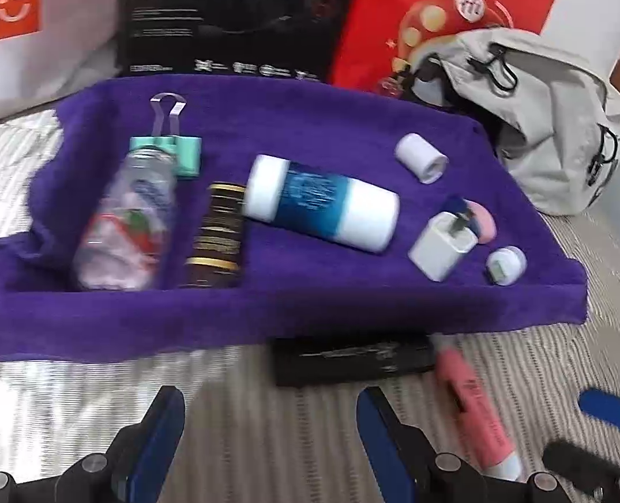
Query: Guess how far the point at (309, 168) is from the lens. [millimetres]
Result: Approx. 179 millimetres.
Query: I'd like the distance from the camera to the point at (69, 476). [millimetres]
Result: Approx. 54 millimetres.
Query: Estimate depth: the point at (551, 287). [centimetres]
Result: Approx. 17.6 centimetres.
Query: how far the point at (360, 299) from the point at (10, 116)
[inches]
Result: Approx. 13.8 inches.
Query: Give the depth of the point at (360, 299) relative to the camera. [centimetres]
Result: Approx. 13.5 centimetres.
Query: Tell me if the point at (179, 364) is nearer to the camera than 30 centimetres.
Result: Yes.
